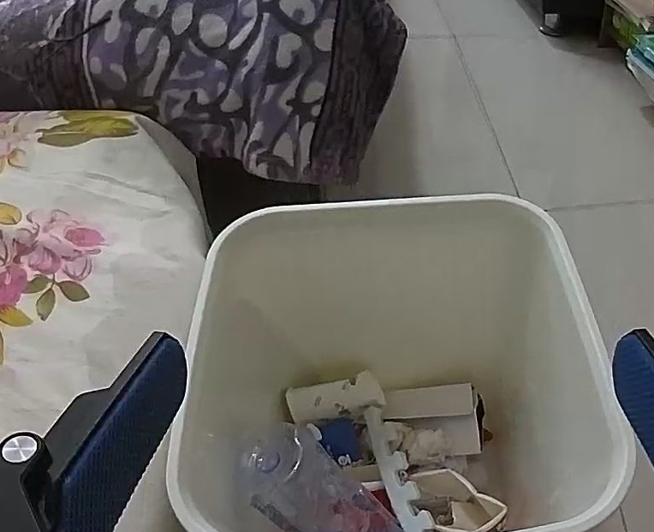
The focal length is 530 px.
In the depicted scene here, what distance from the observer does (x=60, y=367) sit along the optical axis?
0.939ft

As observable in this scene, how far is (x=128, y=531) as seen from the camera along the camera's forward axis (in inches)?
8.64

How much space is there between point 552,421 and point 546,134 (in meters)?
0.632

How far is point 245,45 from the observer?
1.546ft

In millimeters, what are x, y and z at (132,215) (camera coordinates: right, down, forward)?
(-155, -36, 397)

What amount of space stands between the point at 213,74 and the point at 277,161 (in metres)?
0.111

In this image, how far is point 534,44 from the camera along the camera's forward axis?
1037mm

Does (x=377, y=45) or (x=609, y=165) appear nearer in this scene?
(x=377, y=45)

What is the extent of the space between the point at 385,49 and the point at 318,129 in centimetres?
11.5

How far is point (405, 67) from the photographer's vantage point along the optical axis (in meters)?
1.000

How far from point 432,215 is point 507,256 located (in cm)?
6.1

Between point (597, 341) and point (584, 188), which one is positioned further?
point (584, 188)

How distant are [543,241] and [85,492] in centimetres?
30.7

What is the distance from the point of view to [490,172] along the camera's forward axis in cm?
75.4

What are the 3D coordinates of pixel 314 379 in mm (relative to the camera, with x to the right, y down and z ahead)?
(-13, 101, 466)

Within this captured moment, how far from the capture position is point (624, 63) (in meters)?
0.952

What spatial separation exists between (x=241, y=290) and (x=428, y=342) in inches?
6.34

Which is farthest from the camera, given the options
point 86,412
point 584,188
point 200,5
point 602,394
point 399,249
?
point 584,188

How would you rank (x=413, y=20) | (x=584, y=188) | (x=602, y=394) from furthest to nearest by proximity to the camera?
(x=413, y=20) > (x=584, y=188) > (x=602, y=394)

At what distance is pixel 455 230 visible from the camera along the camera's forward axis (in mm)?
346

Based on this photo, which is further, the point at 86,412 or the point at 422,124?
the point at 422,124

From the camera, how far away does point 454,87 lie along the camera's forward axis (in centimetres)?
93.3

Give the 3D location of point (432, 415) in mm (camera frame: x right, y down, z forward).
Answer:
(90, 135, 450)
